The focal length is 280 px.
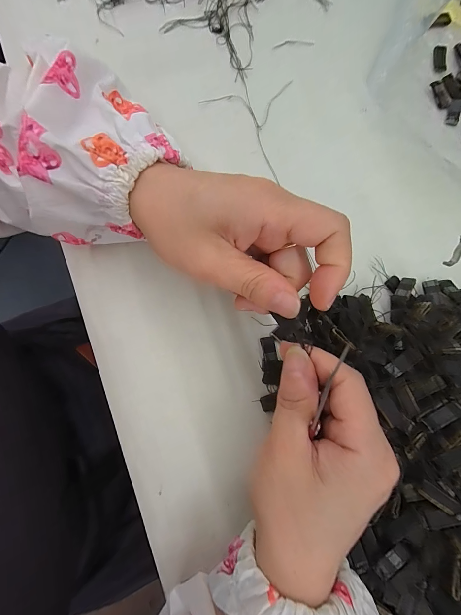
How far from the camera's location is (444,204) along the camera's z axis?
232 millimetres

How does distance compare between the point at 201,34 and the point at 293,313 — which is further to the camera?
the point at 201,34

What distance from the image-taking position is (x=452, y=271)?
0.722 feet

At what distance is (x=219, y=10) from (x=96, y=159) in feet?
0.758

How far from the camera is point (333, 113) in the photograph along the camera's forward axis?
0.242 m

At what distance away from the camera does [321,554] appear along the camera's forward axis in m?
0.118

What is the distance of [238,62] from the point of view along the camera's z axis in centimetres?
24.5

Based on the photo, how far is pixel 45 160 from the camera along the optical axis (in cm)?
13.6

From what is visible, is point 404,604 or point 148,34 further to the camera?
point 148,34

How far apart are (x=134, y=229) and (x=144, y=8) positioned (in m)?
0.249

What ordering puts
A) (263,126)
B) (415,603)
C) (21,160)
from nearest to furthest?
1. (21,160)
2. (415,603)
3. (263,126)

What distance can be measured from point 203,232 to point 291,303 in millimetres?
54

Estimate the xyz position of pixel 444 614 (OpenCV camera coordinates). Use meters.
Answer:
(0.124, 0.178, 0.160)

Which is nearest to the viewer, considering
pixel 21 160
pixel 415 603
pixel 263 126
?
pixel 21 160

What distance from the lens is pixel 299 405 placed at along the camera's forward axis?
134 millimetres

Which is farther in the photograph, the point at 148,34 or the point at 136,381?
the point at 148,34

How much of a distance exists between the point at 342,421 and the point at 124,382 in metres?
0.148

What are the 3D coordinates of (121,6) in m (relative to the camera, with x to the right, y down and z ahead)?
(-0.099, -0.274, 0.251)

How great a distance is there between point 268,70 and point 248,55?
0.022 meters

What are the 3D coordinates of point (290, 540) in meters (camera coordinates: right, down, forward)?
(0.026, 0.101, 0.119)

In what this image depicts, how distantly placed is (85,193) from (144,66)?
0.184 metres

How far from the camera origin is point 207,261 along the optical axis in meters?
0.131

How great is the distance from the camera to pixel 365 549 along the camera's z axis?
0.180m
